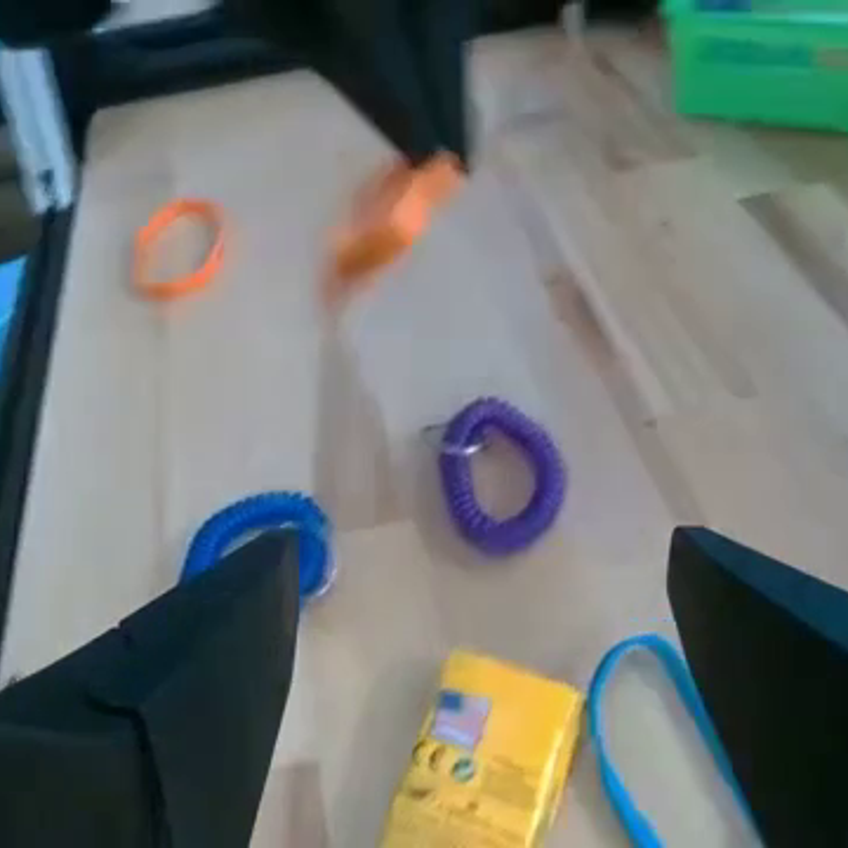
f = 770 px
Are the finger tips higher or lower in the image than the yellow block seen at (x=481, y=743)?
higher
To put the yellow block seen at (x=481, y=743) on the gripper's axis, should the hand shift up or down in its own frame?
down
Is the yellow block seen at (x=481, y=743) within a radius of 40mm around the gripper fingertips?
no
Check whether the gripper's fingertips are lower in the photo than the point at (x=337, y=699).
no
